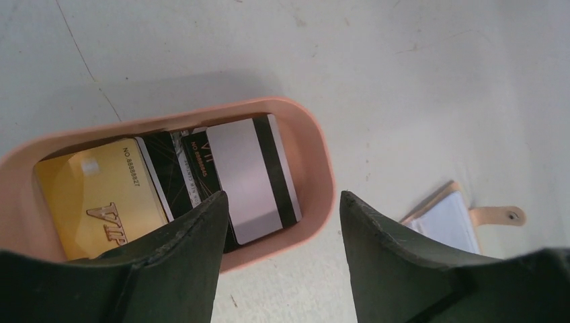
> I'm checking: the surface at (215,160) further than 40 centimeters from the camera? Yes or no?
No
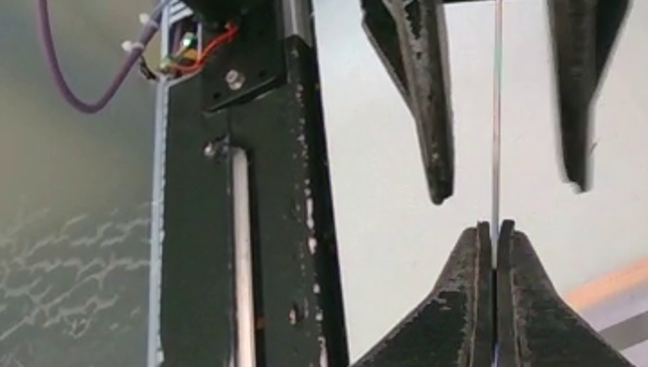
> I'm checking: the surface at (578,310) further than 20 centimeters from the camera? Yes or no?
Yes
